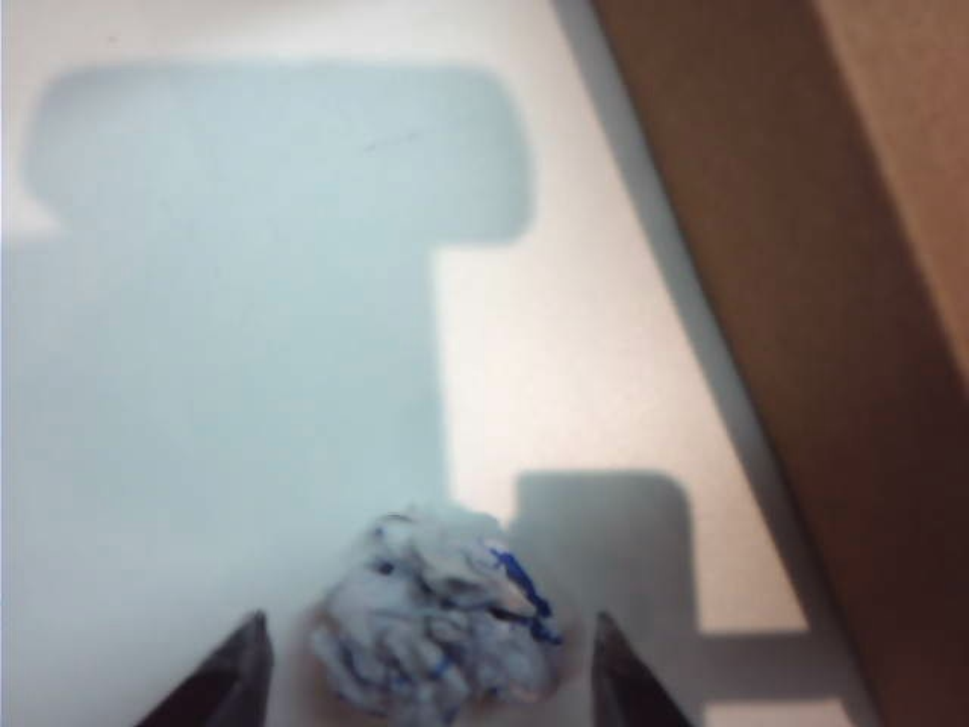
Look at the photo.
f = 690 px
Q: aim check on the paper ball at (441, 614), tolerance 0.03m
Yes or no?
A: Yes
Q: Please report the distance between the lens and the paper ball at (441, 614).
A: 0.116m
